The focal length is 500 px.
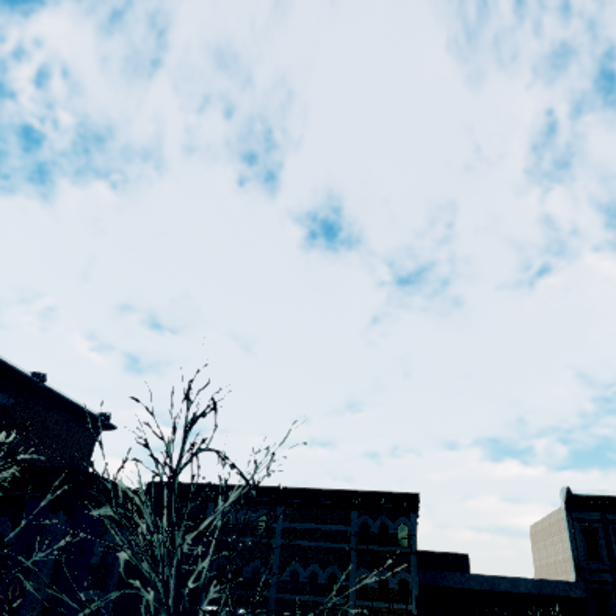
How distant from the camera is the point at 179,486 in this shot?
93.7 ft

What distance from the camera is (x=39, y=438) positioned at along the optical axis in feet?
67.5

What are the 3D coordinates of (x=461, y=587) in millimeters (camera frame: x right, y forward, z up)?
(7898, 25435, -14511)

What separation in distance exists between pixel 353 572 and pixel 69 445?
1494 cm

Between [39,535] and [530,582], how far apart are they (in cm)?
2389

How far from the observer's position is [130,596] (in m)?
13.4

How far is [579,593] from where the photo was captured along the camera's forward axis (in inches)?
962

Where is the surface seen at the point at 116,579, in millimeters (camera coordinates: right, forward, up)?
(-5354, 13722, -7636)

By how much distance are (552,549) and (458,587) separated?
11.7 metres

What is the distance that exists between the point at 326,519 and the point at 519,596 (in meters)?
10.4

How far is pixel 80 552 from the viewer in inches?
442

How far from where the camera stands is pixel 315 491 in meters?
27.1

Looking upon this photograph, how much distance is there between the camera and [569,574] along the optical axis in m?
29.6

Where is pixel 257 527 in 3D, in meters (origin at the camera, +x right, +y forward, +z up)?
(-2.75, 26.80, -12.03)

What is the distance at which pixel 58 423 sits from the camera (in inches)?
855

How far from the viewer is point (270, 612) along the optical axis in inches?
942

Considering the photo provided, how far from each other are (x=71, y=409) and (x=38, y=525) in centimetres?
1181
